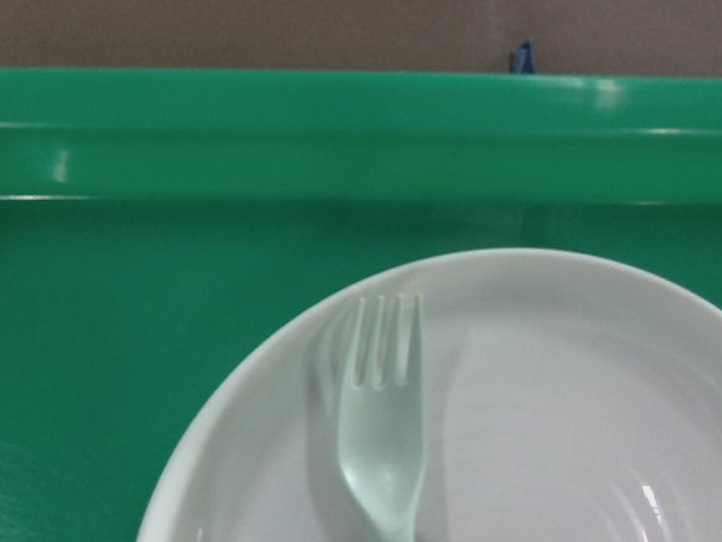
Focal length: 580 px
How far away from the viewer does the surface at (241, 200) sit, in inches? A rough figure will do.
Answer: Around 6 inches.
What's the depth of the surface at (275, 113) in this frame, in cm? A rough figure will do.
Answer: 13 centimetres.
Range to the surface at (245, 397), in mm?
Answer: It's roughly 141 millimetres from the lens.
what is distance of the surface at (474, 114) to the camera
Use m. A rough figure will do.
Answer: The surface at (474, 114) sits about 0.13 metres away.
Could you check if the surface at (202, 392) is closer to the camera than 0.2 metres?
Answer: yep
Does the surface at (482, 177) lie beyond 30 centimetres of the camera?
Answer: nope
